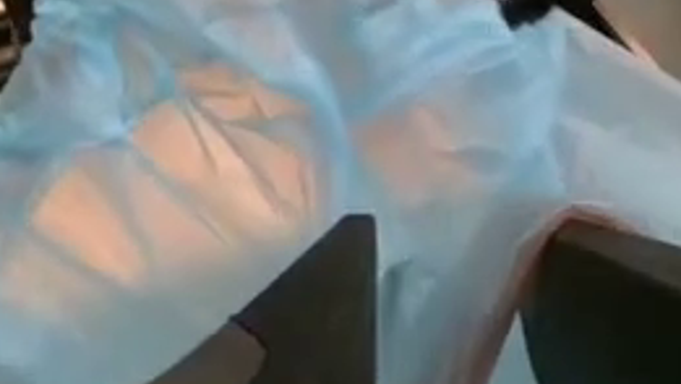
<question>Please compute the straight-line distance between the surface at (335, 369) and the surface at (270, 296). Roughly is fine. Answer in a sentence.</question>
<answer>I'd say 1 cm.</answer>
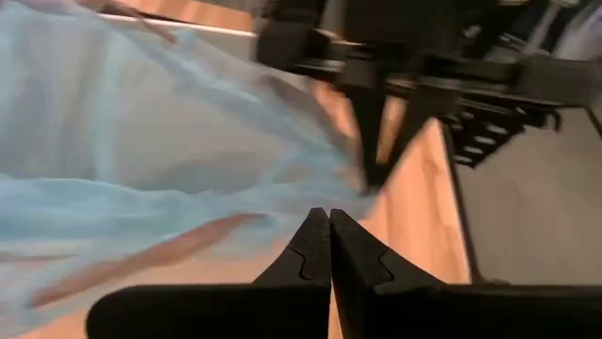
<question>Please compute the straight-line distance between the surface at (552, 166) and the surface at (571, 224). Roughly is fine. Answer in a sentence.</question>
<answer>I'd say 38 cm.</answer>
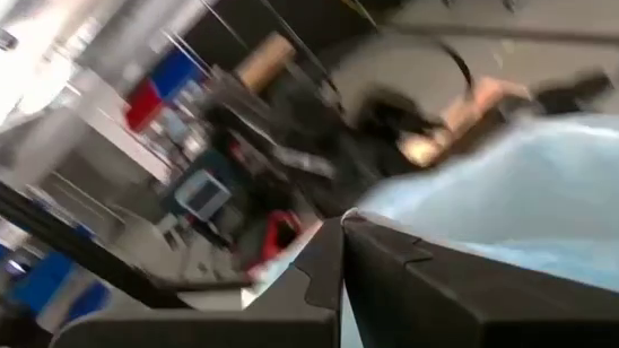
<question>Please compute the straight-line distance between the surface at (116, 142) and the surface at (460, 267). Roughly is fine. Answer in a sentence.</question>
<answer>I'd say 490 cm.</answer>
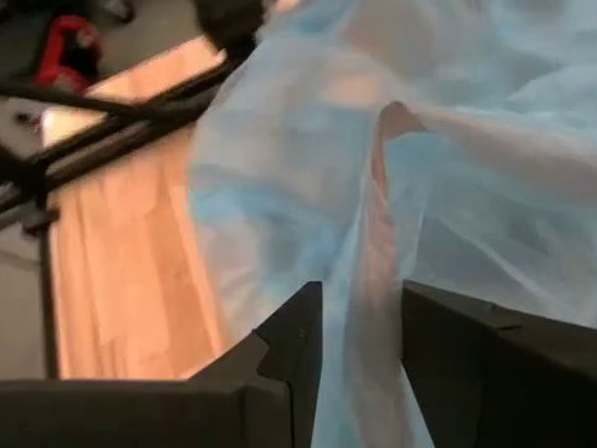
<question>Please compute the straight-line distance between the surface at (95, 82) and the surface at (445, 398). Roughly is fine. Answer in a sentence.</question>
<answer>I'd say 230 cm.</answer>
